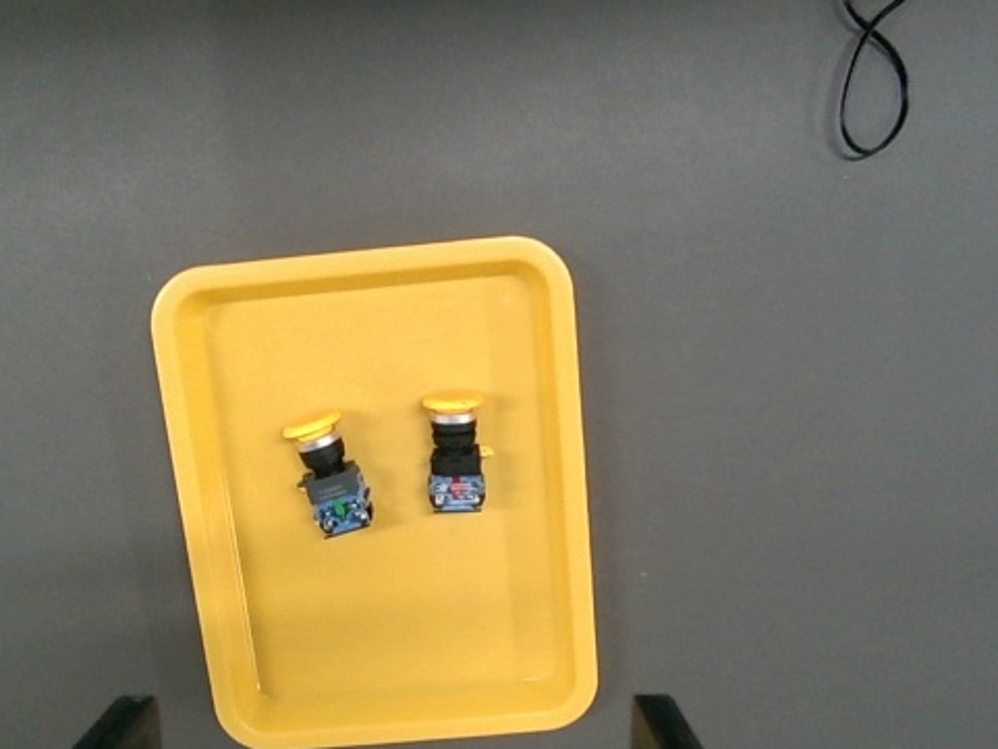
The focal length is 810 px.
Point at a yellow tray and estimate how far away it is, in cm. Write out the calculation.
Location: (420, 625)
Edges: (356, 251), (401, 738)
Span in the image = √((401 − 356)² + (738 − 251)²) = 489 px
Real span ≈ 33.2 cm
Depth = focal length × real span ÷ span in the image = 810 × 33.2 ÷ 489 = 55.0 cm
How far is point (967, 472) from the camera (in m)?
0.541
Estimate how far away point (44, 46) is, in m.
0.503
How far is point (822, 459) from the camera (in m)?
0.542
